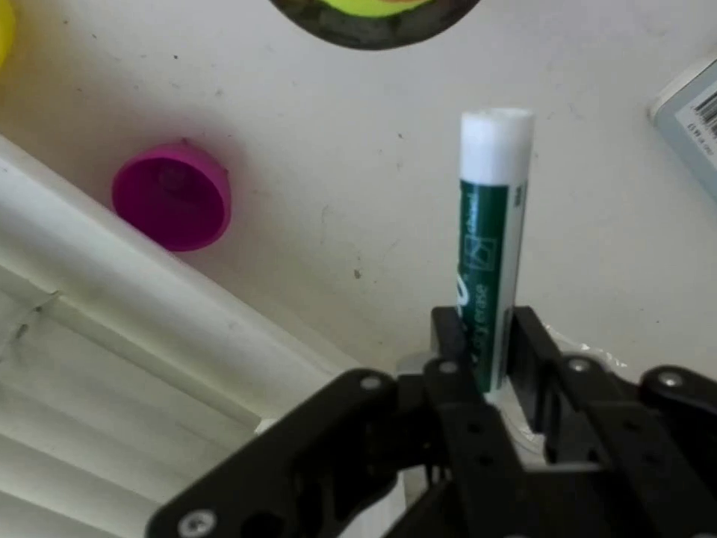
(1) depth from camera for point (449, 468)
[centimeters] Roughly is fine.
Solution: 9 cm.
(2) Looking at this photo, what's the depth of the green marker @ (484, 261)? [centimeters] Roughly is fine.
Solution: 15 cm.
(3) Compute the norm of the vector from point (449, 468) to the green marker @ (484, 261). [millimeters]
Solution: 69 mm.
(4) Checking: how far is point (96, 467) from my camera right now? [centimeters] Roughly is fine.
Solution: 24 cm.
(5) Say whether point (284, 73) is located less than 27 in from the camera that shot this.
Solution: Yes.
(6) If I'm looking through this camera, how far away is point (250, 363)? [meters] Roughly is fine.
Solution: 0.31 m.
